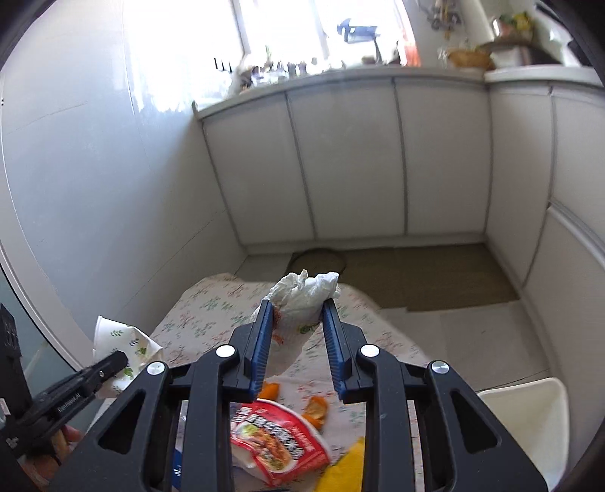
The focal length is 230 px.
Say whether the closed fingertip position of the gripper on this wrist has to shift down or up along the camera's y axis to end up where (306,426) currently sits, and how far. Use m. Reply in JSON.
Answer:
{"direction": "down", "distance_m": 0.173}

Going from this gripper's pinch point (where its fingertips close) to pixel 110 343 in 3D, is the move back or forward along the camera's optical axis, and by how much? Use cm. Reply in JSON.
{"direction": "forward", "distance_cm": 2.7}

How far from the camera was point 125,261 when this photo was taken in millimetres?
548

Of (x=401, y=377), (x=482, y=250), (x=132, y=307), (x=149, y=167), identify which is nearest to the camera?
(x=401, y=377)

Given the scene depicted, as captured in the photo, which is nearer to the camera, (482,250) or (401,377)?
(401,377)

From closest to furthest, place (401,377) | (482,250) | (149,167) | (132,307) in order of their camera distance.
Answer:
(401,377) < (132,307) < (149,167) < (482,250)

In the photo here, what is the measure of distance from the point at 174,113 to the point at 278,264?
0.819 metres

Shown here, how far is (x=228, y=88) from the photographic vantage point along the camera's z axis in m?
1.027

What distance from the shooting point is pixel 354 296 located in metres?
0.453

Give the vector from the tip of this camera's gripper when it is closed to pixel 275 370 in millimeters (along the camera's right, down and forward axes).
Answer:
(-15, 37, 1)

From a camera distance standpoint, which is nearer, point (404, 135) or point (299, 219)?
point (404, 135)

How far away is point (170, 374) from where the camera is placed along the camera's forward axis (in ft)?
0.209

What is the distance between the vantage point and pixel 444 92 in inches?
22.55

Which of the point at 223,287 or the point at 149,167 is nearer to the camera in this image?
the point at 223,287

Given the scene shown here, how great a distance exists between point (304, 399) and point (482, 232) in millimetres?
1024

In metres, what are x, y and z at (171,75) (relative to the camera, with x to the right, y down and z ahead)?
(-0.513, -0.705, 0.635)

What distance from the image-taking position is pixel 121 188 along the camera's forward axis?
0.526 metres

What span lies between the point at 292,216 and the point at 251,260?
1.149 feet

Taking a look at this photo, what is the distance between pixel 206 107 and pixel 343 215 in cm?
76.0

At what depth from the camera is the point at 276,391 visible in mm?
302

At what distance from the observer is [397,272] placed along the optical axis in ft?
2.835

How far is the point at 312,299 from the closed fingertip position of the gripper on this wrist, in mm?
16

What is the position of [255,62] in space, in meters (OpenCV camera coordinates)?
(-0.276, -1.209, 1.125)

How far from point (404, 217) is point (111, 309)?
108.8 cm

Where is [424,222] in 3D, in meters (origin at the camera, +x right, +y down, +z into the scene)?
(0.535, -0.117, 0.878)

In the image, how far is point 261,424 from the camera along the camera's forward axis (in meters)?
0.215

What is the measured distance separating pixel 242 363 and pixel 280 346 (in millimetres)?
53
